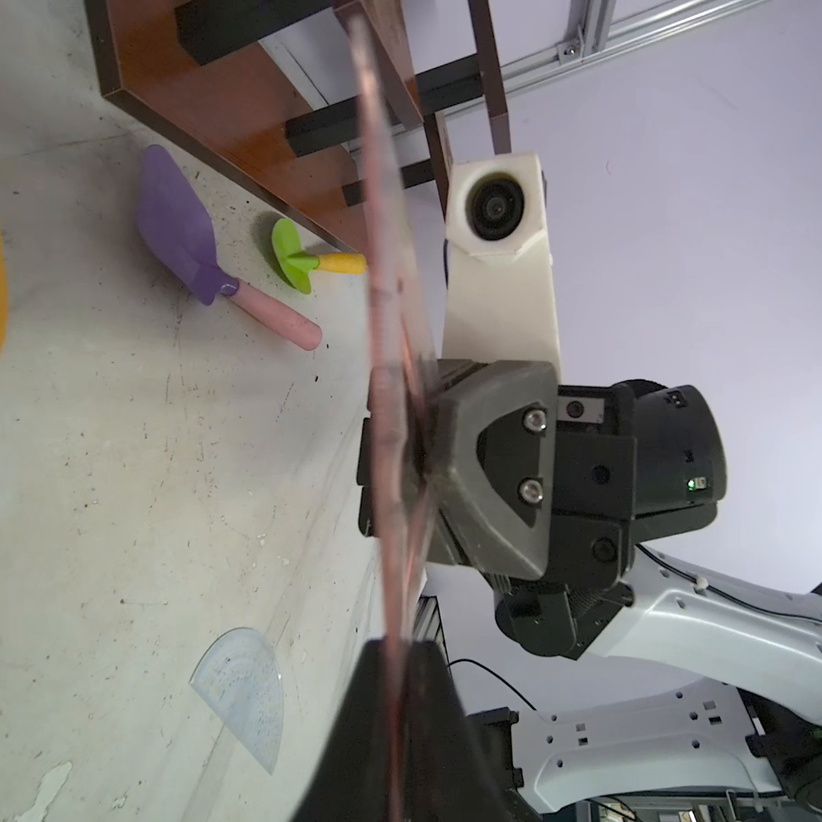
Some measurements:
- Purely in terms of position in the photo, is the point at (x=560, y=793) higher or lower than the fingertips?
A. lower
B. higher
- A
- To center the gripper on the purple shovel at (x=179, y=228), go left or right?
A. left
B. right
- A
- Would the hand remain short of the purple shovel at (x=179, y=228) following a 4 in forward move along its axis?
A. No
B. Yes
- B
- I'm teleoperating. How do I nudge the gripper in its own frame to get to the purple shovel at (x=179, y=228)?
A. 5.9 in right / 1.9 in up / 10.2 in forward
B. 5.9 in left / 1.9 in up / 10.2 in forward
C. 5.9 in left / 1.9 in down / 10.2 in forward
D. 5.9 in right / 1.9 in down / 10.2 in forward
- B
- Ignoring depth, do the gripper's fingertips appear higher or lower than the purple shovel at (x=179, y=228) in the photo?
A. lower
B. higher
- A
